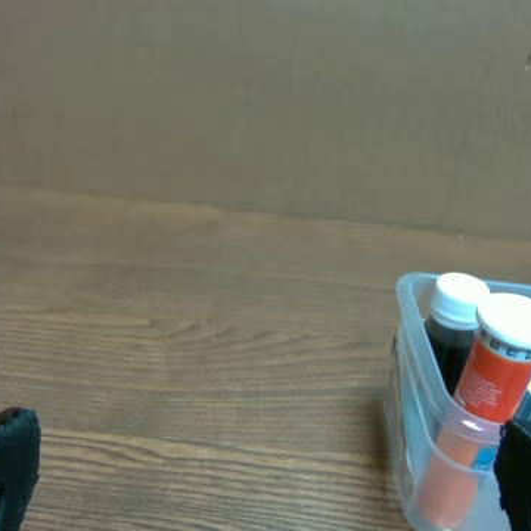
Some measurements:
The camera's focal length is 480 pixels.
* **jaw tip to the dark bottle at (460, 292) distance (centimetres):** 20.0
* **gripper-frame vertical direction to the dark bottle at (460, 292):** down
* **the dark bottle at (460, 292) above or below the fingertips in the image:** above
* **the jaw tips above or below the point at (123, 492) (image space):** above
